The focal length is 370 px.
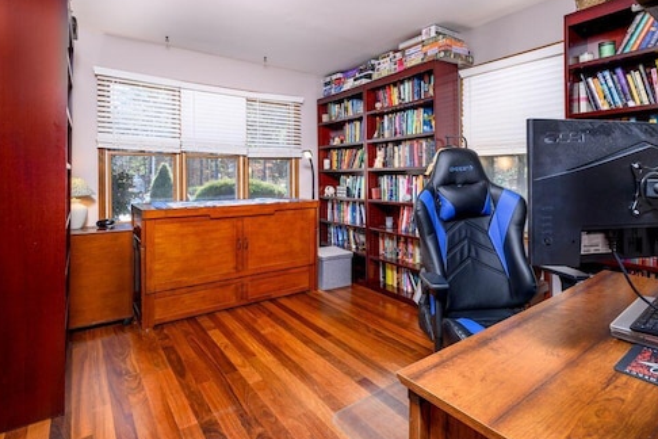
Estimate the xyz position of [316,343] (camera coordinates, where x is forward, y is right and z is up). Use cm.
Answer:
(262, -9, -85)

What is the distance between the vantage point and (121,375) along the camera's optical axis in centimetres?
222

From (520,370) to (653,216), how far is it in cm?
48

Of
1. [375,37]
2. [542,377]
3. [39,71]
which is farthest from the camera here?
[375,37]

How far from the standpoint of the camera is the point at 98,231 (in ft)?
9.49

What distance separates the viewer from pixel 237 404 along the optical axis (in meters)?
1.95

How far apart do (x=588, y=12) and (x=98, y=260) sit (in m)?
3.79

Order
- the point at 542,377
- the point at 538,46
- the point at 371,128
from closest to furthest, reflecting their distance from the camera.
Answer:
the point at 542,377
the point at 538,46
the point at 371,128

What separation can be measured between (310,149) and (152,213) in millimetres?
2203

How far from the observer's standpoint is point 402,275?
3.60m

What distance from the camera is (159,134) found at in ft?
11.5

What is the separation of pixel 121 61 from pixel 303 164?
7.02ft

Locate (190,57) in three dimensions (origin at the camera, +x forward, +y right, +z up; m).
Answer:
(3.57, -1.39, 1.63)

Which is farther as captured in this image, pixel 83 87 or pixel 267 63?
pixel 267 63

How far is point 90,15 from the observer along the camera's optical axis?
280 centimetres

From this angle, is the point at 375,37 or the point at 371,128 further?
the point at 371,128

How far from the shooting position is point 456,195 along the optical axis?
1925mm

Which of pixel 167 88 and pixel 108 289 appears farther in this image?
pixel 167 88

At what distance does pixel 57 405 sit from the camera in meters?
1.85

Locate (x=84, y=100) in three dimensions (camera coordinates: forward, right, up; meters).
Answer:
(3.13, -2.13, 1.04)

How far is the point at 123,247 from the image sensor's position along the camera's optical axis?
2.96 meters

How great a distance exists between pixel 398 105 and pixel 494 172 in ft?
3.51

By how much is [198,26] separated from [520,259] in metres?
2.96
